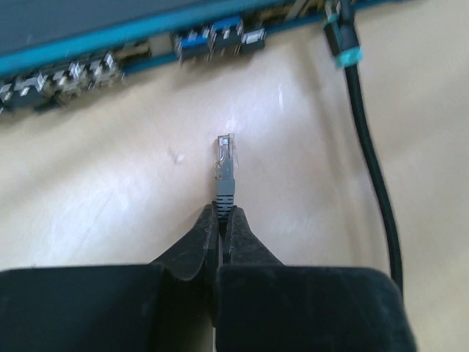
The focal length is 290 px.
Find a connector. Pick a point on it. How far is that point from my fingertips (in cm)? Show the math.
Where the fingertips would meet: at (225, 211), depth ≈ 14.9 cm
Connector: at (339, 27), depth ≈ 12.7 cm
Ahead = object depth − fingertip depth = 12.7 − 14.9 = -2.2 cm
Right of the fingertips ≈ 5.2 cm
Down from the fingertips ≈ -8.4 cm
Straight-line distance = √(ahead² + right² + down²) = √((-2.2)² + 5.2² + (-8.4)²) = 10.1 cm
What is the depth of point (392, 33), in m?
0.164
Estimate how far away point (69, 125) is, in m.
0.141
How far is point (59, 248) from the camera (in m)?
0.143
